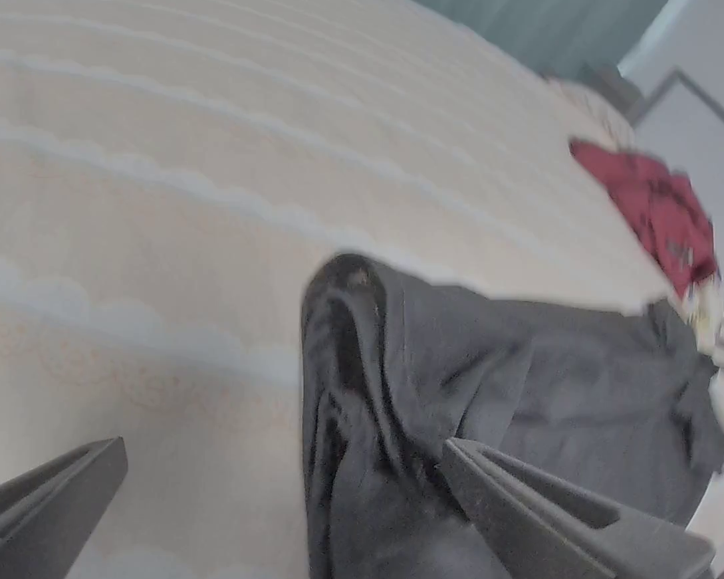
Relative to the camera, is pixel 453,109 farther off than pixel 43,189?
=> yep
Which has more distance from the camera: pixel 36,369 or pixel 219,48?
=> pixel 219,48
From where this photo was taken, how far away is pixel 257,278? (Unit: centimetres)
=> 14.1 cm
Guess how far pixel 254,409 is from the lens. (Unit: centimetres)
=> 11.4 cm
Find the distance between pixel 97,449 and the camera. (Unit: centimetres)
=> 6.8 cm
